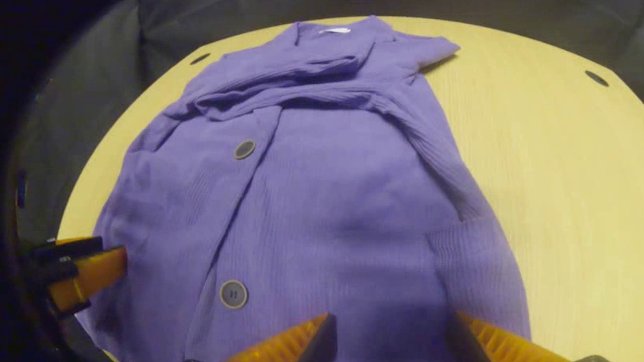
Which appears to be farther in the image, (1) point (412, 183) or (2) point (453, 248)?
(1) point (412, 183)

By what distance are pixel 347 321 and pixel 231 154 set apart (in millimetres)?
168

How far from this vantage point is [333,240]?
0.15m

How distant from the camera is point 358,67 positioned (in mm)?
240

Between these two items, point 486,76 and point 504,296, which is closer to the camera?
point 504,296

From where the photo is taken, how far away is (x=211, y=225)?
0.549ft

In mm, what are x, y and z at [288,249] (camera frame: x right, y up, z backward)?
(-22, -46, -149)

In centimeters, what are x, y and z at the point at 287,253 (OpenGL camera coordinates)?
(-2.2, -4.8, -14.7)

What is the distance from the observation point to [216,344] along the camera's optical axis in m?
0.12

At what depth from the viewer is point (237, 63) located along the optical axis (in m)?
0.31

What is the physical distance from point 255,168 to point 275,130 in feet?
0.15

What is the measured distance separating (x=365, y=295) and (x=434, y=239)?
5.5 cm

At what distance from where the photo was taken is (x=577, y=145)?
16.0 cm

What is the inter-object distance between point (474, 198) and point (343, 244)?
3.44 inches

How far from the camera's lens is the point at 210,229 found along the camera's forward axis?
16.6 centimetres

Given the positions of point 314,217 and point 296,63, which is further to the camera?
point 296,63

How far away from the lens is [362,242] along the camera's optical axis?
14.3 cm

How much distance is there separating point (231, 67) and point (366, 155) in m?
0.26

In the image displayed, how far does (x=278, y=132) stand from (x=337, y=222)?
0.11m

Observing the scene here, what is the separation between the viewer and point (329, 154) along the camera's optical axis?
0.618 ft

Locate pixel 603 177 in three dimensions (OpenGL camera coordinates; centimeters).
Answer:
(26.4, 2.1, -13.1)
